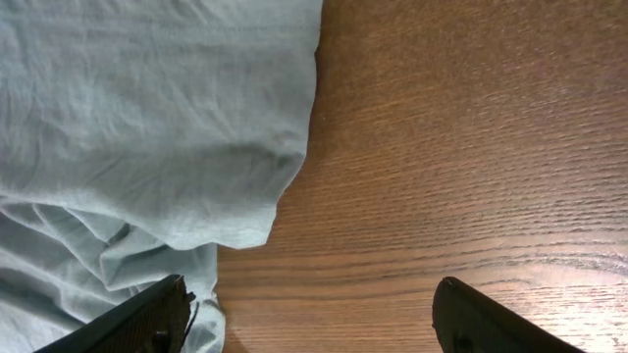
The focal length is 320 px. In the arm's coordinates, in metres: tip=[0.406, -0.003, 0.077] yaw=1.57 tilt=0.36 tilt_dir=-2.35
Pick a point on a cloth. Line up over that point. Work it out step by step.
Cloth: at (158, 87)
Where the gripper would land: (352, 212)
Gap right in the picture ~ -0.121 m
Gap up in the picture ~ 0.069 m
Picture right, in the arm's axes = (cos(yaw), sin(yaw)) = (cos(1.57), sin(1.57)) = (0.001, 1.000)
Picture up, in the arm's axes = (-sin(yaw), cos(yaw)) = (-1.000, 0.001)
Move = gap right * picture right + gap up * picture up = -0.121 * (0.001, 1.000) + 0.069 * (-1.000, 0.001) = (-0.069, -0.121) m
New position = tip + move = (0.406, -0.003) + (-0.069, -0.121) = (0.337, -0.124) m
Length of the move = sqrt((-0.069)**2 + (-0.121)**2) = 0.139 m
Lined up before the move (within 0.02 m)? 0.139 >= 0.02, so no
